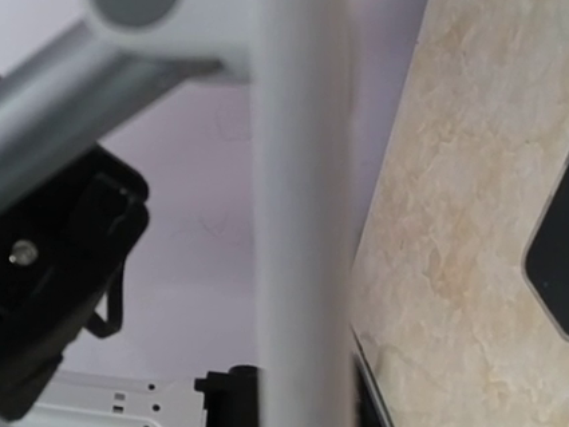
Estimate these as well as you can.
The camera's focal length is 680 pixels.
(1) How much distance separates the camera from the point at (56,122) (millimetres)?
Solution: Along the camera's viewing axis, the point at (56,122) is 80 millimetres out.
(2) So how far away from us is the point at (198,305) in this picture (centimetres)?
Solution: The z-distance from the camera to the point at (198,305) is 78.5 centimetres.
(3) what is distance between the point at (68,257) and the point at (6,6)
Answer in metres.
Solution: Measured point to point, the point at (68,257) and the point at (6,6) are 0.553 metres apart.
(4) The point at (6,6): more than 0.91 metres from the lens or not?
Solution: no
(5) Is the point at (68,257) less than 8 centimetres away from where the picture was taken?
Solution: no
